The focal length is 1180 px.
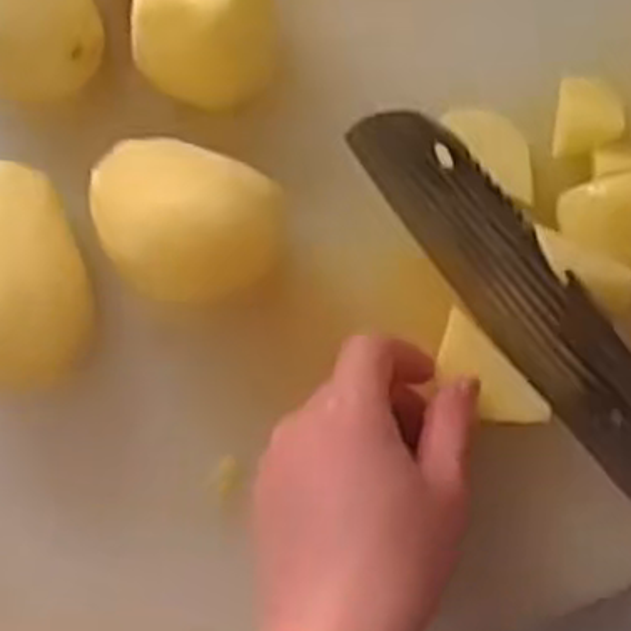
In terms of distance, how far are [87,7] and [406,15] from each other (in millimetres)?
123

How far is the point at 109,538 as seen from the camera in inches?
17.95

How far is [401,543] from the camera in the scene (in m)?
0.366

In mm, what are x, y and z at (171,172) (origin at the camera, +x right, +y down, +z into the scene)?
(-50, -50, 426)

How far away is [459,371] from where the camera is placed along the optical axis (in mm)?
432

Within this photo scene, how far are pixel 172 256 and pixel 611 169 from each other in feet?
0.541

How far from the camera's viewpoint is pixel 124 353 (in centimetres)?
45.4

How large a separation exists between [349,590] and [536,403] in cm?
11.1

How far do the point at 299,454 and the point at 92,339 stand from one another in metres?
0.117

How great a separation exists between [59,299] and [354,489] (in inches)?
5.78

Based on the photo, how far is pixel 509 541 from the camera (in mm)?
423

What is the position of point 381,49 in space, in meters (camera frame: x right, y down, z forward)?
(0.027, -0.105, 0.470)

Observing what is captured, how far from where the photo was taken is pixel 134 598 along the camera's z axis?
0.450 meters

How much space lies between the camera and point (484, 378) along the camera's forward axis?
42.9 cm

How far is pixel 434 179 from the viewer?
16.40 inches

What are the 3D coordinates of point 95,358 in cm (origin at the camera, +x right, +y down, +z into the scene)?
(-8.2, 1.6, 45.4)

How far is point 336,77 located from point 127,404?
0.150m

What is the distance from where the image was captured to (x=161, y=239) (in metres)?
0.417
